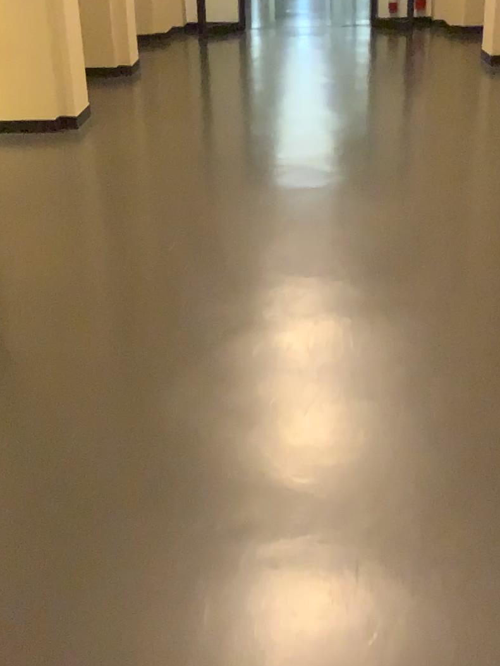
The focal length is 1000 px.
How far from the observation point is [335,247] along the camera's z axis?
465 cm

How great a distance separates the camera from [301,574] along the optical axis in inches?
91.4

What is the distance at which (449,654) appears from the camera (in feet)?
6.69

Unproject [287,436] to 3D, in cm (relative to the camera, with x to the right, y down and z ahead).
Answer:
(11, 31, 296)

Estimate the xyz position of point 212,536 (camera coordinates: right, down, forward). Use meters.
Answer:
(-0.09, 0.51, 2.49)

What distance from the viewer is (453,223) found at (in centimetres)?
493

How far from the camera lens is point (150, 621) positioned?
218cm

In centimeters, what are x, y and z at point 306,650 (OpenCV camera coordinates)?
(12, 67, 207)

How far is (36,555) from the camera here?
2434mm

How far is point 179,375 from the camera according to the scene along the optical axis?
11.1ft

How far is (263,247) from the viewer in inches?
184

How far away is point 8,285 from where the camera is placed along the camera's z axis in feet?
14.2
